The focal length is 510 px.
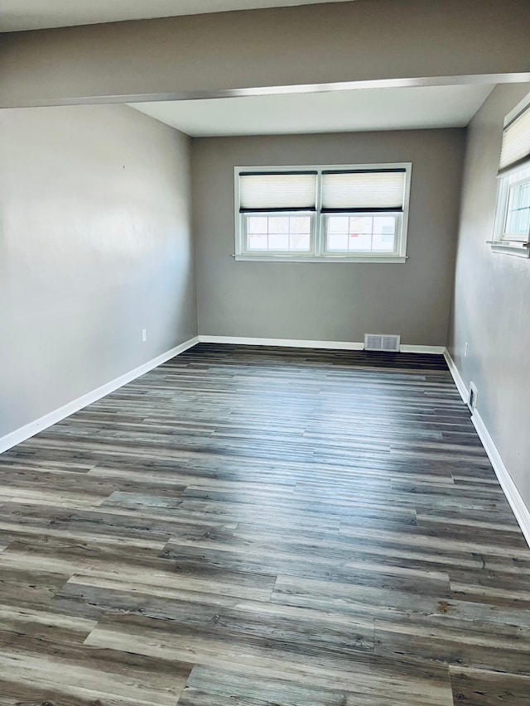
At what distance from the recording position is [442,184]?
595 centimetres

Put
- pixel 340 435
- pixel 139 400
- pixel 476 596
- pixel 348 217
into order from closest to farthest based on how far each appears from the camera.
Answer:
pixel 476 596, pixel 340 435, pixel 139 400, pixel 348 217

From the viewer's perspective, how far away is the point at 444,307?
6.21 meters

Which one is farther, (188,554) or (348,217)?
(348,217)

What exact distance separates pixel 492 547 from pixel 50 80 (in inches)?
134

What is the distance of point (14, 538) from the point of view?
2479mm

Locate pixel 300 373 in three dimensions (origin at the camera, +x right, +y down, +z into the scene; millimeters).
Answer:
(372, 219, 5414)

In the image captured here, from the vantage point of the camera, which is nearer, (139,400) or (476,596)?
(476,596)

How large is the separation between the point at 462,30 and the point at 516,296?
4.73 feet

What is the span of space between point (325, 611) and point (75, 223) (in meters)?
3.44

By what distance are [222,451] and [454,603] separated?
1781 millimetres

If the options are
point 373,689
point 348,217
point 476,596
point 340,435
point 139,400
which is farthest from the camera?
point 348,217

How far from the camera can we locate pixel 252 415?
13.5 feet

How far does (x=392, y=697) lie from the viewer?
1.63 m

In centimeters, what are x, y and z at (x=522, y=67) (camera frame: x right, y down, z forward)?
(117, -130, 233)

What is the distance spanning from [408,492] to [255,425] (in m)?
1.35

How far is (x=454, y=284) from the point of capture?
5.95 meters

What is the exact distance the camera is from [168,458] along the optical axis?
3342mm

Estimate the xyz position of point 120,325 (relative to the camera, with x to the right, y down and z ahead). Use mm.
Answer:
(-1388, -262, 4922)

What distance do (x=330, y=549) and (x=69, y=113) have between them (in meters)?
3.67

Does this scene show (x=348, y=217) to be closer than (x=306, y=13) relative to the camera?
No

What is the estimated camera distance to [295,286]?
21.5ft

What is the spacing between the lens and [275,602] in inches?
81.3
